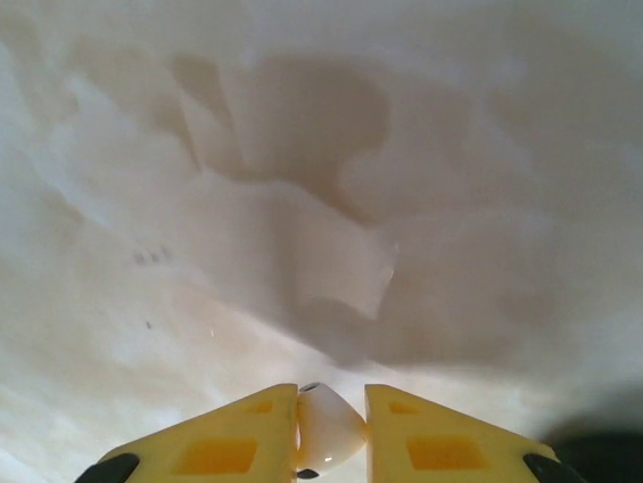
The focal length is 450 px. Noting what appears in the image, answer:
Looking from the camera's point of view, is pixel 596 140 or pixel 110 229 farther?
pixel 110 229

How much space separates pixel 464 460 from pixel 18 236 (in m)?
0.109

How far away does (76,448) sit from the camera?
0.150 m

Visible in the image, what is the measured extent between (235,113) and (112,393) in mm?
95

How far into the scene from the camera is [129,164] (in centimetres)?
9.1

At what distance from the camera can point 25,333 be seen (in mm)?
126

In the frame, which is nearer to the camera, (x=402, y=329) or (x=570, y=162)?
(x=570, y=162)

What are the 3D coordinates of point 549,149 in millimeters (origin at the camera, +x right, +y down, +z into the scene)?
(37, -15, 71)

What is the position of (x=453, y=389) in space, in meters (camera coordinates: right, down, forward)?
(0.030, 0.033, 0.100)

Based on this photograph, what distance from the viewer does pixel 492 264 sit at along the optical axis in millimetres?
83

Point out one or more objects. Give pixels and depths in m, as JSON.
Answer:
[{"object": "small white earbud", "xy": [328, 432], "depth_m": 0.092}]

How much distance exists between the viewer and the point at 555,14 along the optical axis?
6.2 centimetres

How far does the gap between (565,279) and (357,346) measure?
0.147 ft

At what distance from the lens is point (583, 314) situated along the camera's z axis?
0.084 meters

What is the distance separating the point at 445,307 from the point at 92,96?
80 mm

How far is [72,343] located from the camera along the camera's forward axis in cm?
12.3

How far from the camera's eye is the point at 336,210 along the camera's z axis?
85mm
